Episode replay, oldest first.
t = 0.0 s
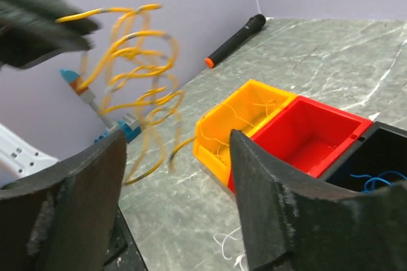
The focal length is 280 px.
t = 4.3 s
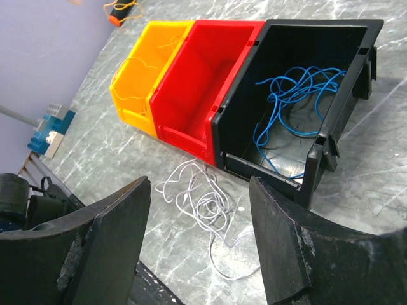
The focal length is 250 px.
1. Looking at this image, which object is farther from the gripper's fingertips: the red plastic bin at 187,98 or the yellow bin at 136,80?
The yellow bin
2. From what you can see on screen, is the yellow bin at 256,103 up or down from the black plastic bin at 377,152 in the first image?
Up
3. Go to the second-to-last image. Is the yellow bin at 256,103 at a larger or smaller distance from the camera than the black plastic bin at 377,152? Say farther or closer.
Farther
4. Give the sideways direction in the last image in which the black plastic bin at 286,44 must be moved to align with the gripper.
Left
